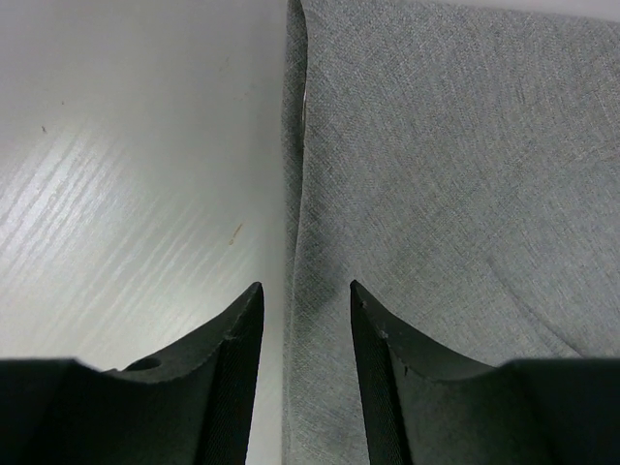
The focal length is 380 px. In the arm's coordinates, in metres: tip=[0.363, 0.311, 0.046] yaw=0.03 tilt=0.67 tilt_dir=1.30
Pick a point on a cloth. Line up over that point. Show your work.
Cloth: at (452, 162)
Spot straight below the gripper: (295, 274)
Error right in the image ≈ 0.081 m
Error up in the image ≈ 0.046 m
Image right, in the arm's axes = (cos(yaw), sin(yaw)) = (cos(0.03), sin(0.03)) = (1.000, 0.030)
Image up, in the arm's axes = (-sin(yaw), cos(yaw)) = (-0.030, 1.000)
Move = error right * image right + error up * image up = 0.081 * (1.000, 0.030) + 0.046 * (-0.030, 1.000) = (0.080, 0.048) m
Target = tip + move = (0.363, 0.311) + (0.080, 0.048) = (0.443, 0.359) m
Distance to move = sqrt(0.080^2 + 0.048^2) = 0.093 m
Lined up before moving (within 0.02 m)? 0.093 >= 0.02, so no
